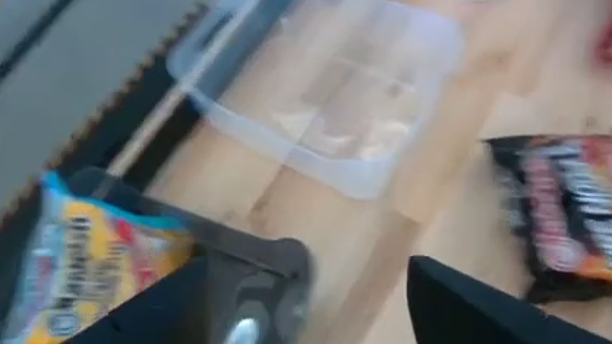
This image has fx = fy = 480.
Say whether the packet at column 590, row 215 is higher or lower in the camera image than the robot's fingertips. Higher.
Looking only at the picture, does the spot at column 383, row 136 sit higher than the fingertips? Yes.
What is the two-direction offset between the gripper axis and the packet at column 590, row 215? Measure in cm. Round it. 21 centimetres right, 7 centimetres down.
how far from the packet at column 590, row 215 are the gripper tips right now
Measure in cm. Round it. 30 centimetres.
